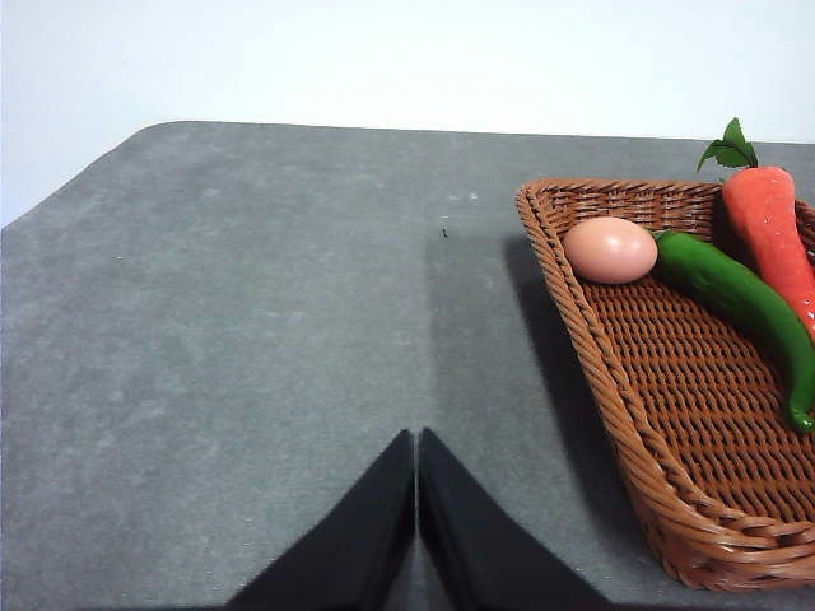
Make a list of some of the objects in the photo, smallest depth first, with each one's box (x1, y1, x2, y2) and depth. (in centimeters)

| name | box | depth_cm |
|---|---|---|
| brown wicker basket | [517, 178, 815, 591] | 26.1 |
| green chili pepper | [655, 230, 815, 433] | 38.3 |
| red carrot | [699, 118, 815, 341] | 38.8 |
| pink egg | [563, 216, 658, 284] | 39.3 |

